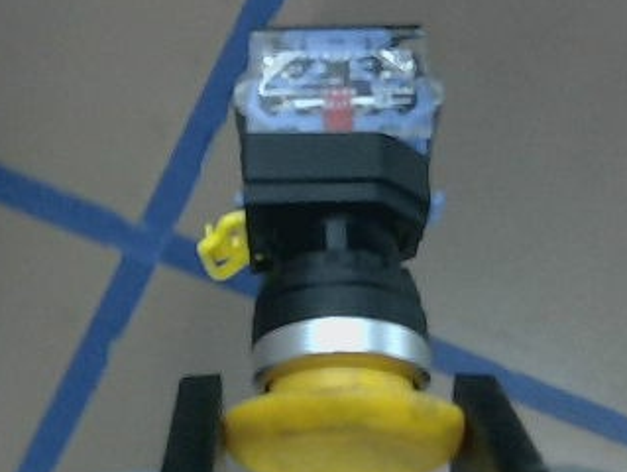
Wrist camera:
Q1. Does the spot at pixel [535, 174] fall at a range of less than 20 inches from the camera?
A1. yes

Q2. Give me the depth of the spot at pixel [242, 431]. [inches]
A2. Looks like 5.7 inches.

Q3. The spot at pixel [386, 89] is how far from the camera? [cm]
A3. Close to 17.5 centimetres.

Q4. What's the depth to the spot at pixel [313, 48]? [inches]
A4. 7.1 inches or so.

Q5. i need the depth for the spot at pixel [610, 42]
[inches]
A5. I'd say 10.7 inches.

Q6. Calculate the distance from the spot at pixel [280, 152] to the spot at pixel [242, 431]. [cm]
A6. They're about 5.2 centimetres apart.

